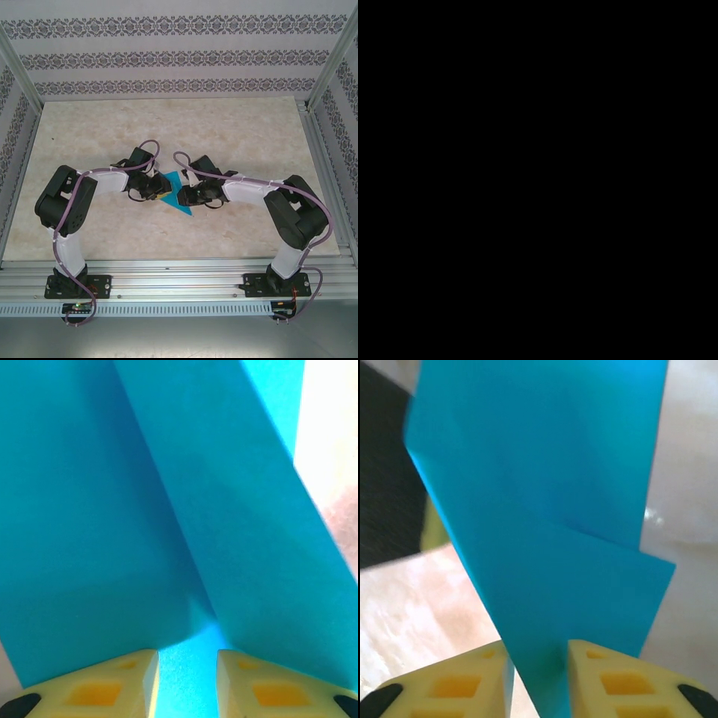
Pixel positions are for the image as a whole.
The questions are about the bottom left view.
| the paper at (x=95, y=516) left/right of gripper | Left. |
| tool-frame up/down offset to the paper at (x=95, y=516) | Up 49 mm. |
